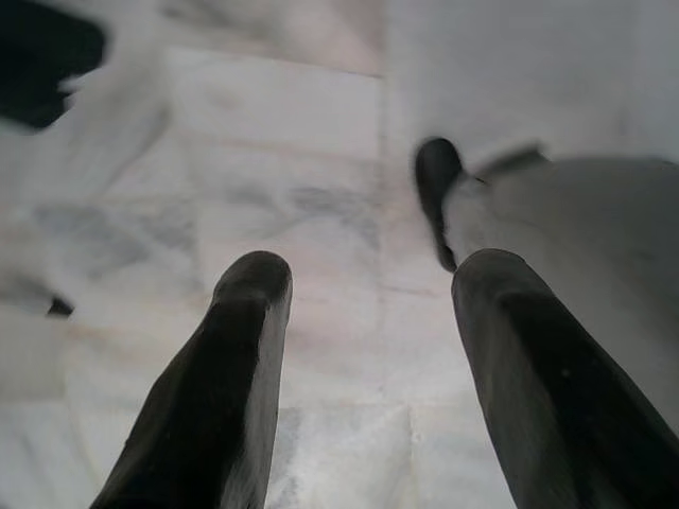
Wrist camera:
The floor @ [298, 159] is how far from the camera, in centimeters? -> 59.0
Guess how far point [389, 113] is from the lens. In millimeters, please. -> 565
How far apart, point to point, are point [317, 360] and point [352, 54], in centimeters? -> 43.6
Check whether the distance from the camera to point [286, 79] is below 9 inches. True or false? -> False
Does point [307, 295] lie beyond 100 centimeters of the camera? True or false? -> False
